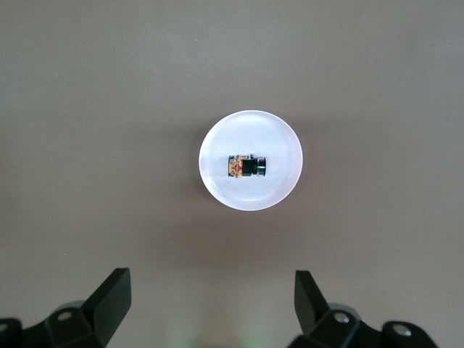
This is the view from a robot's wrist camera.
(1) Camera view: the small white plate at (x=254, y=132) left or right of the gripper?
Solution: right
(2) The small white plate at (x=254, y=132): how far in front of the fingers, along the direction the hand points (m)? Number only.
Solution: 0.350
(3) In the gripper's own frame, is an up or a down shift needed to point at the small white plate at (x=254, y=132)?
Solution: up
